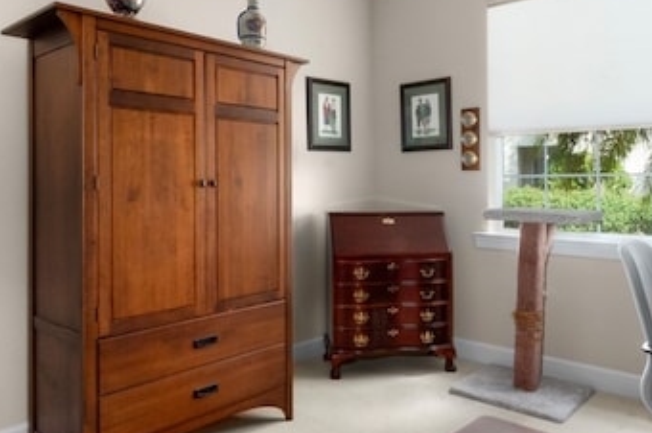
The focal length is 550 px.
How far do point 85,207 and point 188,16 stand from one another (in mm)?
1506

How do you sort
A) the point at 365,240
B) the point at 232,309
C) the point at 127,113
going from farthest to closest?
the point at 365,240 → the point at 232,309 → the point at 127,113

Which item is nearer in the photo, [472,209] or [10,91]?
[10,91]

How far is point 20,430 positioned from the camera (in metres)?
2.70

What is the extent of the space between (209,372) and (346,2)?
113 inches

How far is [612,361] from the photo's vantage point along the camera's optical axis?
10.6ft

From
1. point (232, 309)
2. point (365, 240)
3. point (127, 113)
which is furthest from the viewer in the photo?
point (365, 240)

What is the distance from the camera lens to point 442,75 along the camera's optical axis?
3.94m

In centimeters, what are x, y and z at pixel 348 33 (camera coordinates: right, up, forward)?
(18, 141, 417)

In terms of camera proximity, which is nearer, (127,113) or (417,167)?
(127,113)

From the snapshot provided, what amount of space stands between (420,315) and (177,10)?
7.85ft

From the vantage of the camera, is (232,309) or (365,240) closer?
(232,309)

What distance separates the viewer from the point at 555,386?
3278mm

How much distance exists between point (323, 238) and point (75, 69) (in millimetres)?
2200

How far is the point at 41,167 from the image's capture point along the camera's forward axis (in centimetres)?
255

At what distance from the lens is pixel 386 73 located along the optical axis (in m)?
4.27

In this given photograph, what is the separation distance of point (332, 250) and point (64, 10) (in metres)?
2.08

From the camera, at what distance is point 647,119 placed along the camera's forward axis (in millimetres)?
3045

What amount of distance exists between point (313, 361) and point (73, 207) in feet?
7.19

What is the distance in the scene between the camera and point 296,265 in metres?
3.92

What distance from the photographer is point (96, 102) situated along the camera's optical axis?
2.22 m

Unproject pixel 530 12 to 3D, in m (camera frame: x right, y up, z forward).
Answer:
(1.35, 1.35, 3.51)

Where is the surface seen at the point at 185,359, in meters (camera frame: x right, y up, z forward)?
(-0.63, -0.64, 2.56)
